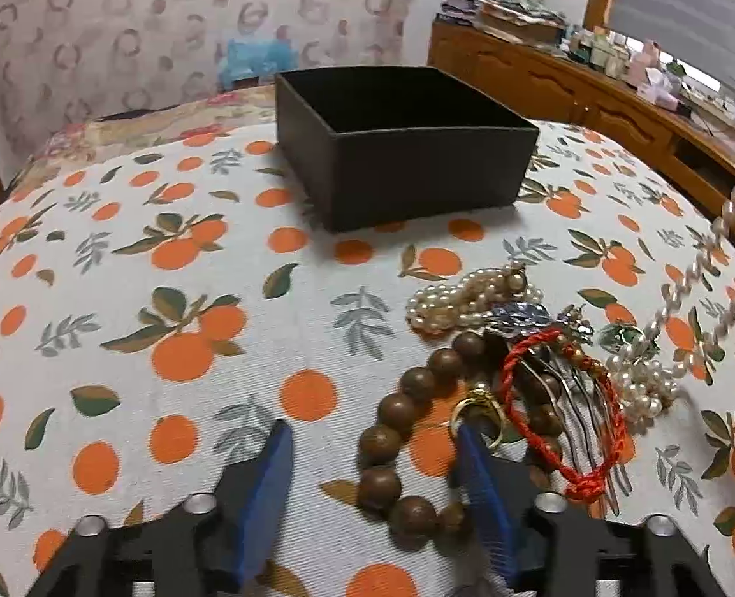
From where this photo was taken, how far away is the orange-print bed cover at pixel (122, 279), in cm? The orange-print bed cover at pixel (122, 279) sits about 17 cm away.
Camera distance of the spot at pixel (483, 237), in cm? Looks like 21 cm.
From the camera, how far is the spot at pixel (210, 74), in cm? The camera is 164 cm from the spot at pixel (210, 74).
